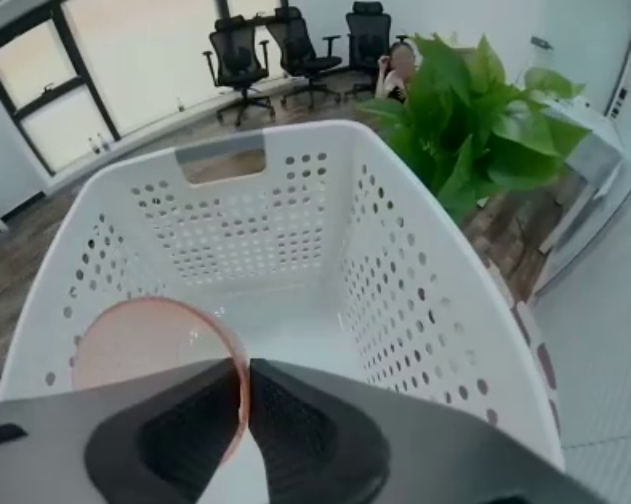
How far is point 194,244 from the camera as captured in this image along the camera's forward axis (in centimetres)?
25.2

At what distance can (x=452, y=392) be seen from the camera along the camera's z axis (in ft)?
0.442

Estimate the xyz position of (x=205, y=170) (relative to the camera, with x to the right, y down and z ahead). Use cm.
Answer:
(-88.8, -69.0, 179.7)

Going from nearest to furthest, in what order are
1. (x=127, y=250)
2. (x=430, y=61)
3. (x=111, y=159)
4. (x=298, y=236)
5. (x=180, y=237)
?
(x=430, y=61), (x=127, y=250), (x=180, y=237), (x=298, y=236), (x=111, y=159)

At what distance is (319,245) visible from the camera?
11.82 inches

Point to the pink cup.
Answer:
(143, 346)

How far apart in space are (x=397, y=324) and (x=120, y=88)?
10.470ft

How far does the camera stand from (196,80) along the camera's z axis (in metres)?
2.260

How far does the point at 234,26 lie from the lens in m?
1.934

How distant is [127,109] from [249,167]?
5.860 ft

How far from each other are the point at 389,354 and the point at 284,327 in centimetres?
15.1

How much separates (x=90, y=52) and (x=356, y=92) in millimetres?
3011

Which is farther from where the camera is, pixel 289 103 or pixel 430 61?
pixel 289 103

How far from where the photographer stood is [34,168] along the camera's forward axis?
1.347 m

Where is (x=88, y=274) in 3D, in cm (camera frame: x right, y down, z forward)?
(-17.5, 2.0, 13.7)

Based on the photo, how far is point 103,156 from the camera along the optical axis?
1825 mm

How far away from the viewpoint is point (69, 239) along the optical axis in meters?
0.120

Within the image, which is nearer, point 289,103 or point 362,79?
point 289,103
